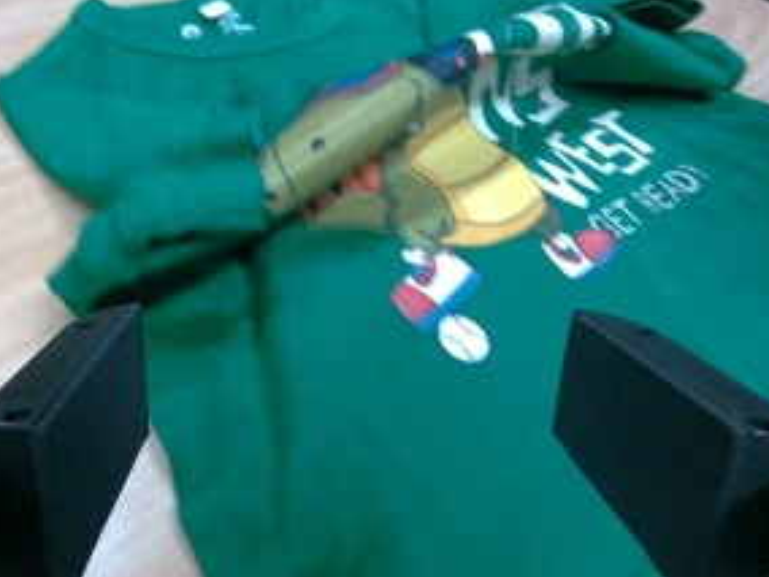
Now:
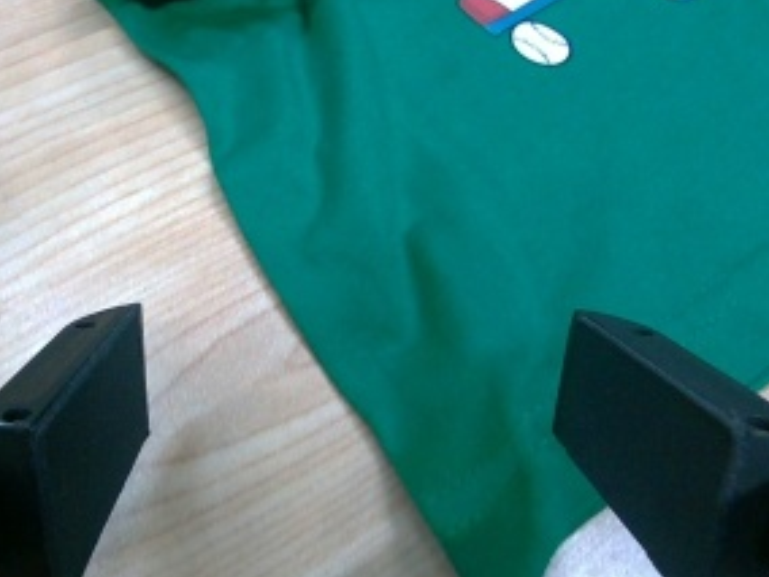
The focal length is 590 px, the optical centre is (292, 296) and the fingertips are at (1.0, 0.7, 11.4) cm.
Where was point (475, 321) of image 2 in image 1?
out of view
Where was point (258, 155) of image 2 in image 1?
[217, 489]
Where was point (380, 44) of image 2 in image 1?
[323, 351]
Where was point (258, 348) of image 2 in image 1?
out of view
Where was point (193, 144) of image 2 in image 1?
[159, 476]
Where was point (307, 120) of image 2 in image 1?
[260, 445]
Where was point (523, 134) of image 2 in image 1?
[451, 442]
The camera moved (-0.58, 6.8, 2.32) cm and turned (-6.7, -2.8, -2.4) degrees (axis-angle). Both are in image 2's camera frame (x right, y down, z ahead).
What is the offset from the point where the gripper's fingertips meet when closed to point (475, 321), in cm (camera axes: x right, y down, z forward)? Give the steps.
Match in image 1: out of view, so can't triangulate
Depth ≈ 12.5 cm
Right of the camera = (x - centre x) * depth / focal length = (475 - 292) * 12.5 / 590 = 3.9 cm
Down from the camera = (y - centre y) * depth / focal length = (321 - 296) * 12.5 / 590 = 0.5 cm
From the fingertips = (right, down, depth) - fingertips = (3.9, 0.5, 12.5) - (1.0, 0.7, 11.4) = (2.9, -0.2, 1.1) cm
If I closed now, would that point be between the fingertips? maybe
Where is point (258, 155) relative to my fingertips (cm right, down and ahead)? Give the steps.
Match in image 1: (217, 489)
Lens distortion: small
Without the rotation = (217, 489) rotated by (6.7, 2.8, 2.4) degrees = (242, 412)
Disparity in y = 412 - 155 = 257 px
Pixels from centre = 412 - 296 = 116 px
Depth = (focal length * move down - pixels from centre * move ahead) / disparity = (590 * 6.8 - 116 * 2.32) / 257 = (4012 - 269.12) / 257 = 3742.88 / 257 = 14.6 cm
Right of the camera = (x - centre x) * depth / focal length = (258 - 292) * 14.6 / 590 = -0.8 cm
Down from the camera = (y - centre y) * depth / focal length = (155 - 296) * 14.6 / 590 = -3.5 cm
From the fingertips = (right, down, depth) - fingertips = (-0.8, -3.5, 14.6) - (1.0, 0.7, 11.4) = (-1.8, -4.2, 3.2) cm
If I closed now, would that point be between the fingertips? no
